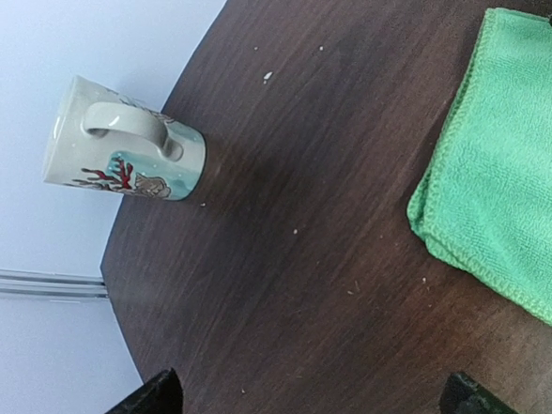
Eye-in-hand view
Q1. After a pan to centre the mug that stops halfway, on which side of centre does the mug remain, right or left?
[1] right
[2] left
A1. [2] left

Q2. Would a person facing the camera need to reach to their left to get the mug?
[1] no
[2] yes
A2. [1] no

